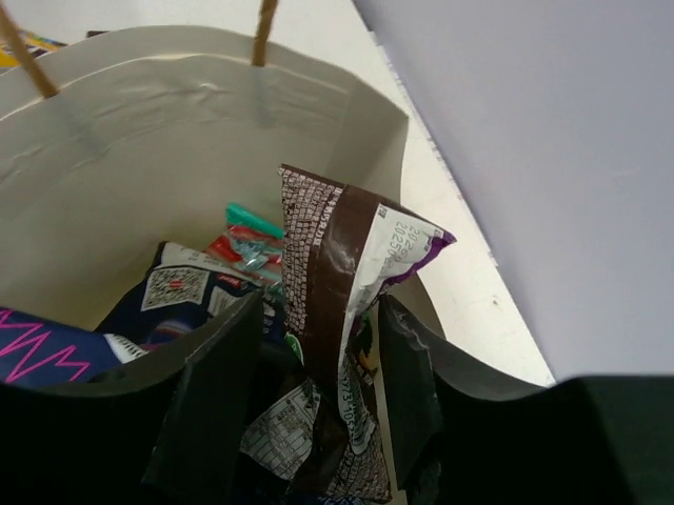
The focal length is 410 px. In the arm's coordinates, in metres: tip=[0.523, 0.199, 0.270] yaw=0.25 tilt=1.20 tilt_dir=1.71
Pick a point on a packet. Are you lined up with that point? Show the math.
Packet: pixel (43, 352)
Going straight down, the gripper lands at: (319, 304)
Gap right in the picture ≈ -0.077 m
Gap up in the picture ≈ -0.020 m
Picture right, in the arm's axes = (cos(yaw), sin(yaw)) = (cos(0.25), sin(0.25)) = (0.969, 0.247)
Picture up, in the arm's axes = (-sin(yaw), cos(yaw)) = (-0.247, 0.969)
Move = gap right × picture right + gap up × picture up = -0.077 × (0.969, 0.247) + (-0.020) × (-0.247, 0.969) = (-0.070, -0.038) m
New position = tip + move = (0.523, 0.199) + (-0.070, -0.038) = (0.453, 0.161) m
Length of the move = √((-0.070)² + (-0.038)²) = 0.080 m
Lined up (within 0.02 m)? 0.080 ≥ 0.02, so no
